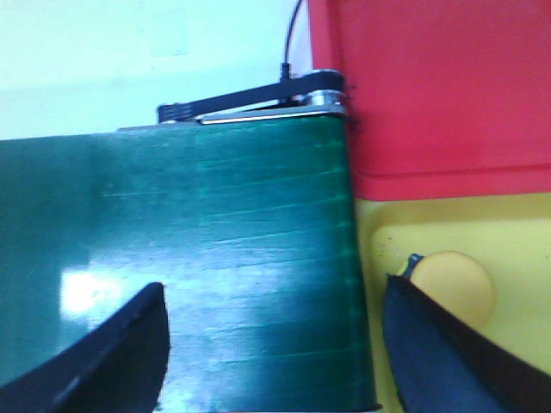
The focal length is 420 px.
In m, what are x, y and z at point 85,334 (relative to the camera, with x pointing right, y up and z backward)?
(-0.096, -0.071, -0.219)

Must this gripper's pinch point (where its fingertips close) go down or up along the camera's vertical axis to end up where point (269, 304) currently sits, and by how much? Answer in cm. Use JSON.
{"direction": "down", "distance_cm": 2.2}

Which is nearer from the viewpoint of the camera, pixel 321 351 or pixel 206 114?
pixel 321 351

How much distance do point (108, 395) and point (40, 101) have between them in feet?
1.055

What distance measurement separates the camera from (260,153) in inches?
9.06

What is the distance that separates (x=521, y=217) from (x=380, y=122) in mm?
110

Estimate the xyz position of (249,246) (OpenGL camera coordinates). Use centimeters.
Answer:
(-1.2, -2.6, -22.1)

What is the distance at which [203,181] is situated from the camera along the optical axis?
0.230 metres

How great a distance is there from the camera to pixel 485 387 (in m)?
0.066

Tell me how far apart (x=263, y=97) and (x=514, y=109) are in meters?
0.181

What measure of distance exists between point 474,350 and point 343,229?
0.142 metres

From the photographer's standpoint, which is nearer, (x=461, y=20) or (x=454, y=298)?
(x=454, y=298)

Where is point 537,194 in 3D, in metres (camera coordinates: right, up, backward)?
(0.156, 0.001, -0.252)

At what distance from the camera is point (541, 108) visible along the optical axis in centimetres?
29.6

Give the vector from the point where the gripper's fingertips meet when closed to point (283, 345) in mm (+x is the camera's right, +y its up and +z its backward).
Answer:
(2, -41, -92)

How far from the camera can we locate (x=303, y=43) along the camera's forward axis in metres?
0.325

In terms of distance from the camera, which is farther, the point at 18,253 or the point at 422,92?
the point at 422,92

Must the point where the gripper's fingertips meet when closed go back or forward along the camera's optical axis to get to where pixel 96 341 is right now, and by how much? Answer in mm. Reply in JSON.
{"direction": "back", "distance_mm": 32}

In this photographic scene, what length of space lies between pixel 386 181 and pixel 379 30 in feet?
0.424

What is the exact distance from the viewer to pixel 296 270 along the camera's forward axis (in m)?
0.216

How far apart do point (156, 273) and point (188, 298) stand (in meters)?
0.022

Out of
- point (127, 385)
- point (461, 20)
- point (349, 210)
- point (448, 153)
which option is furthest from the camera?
point (461, 20)

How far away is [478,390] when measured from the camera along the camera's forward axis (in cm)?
6.6

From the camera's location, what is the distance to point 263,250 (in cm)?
21.9

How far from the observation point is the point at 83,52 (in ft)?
1.126

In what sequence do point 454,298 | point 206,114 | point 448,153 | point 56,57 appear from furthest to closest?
point 56,57
point 448,153
point 206,114
point 454,298

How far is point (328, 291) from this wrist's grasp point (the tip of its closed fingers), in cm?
10.0
